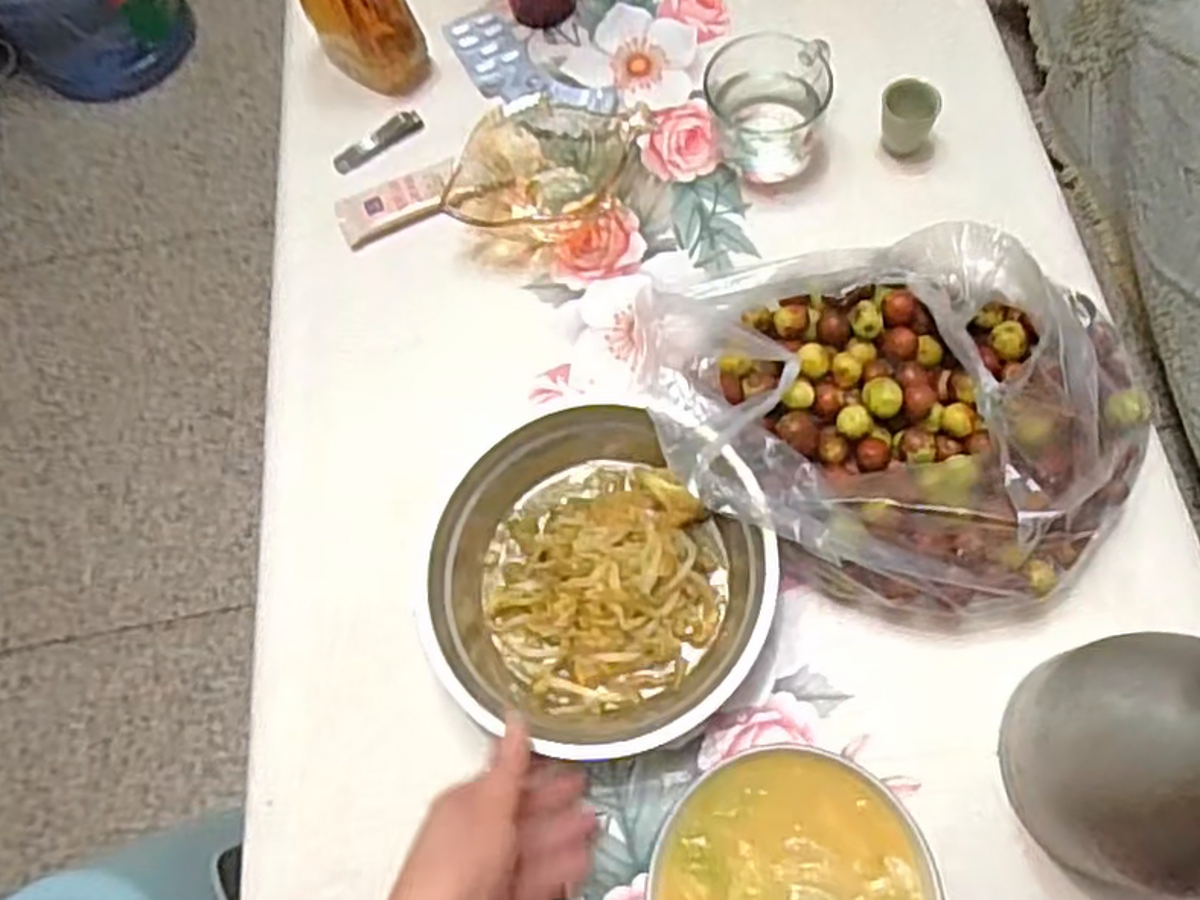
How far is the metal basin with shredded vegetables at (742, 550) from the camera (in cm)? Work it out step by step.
Endpoints: (424, 585), (780, 582)
Real span ~ 22.9 cm
Span in the image = sqrt((780 - 424)**2 + (585 - 582)**2) = 356 px
Focal length ~ 900 px
Depth = focal length * real span / span in the image = 900 * 22.9 / 356 = 57.9 cm
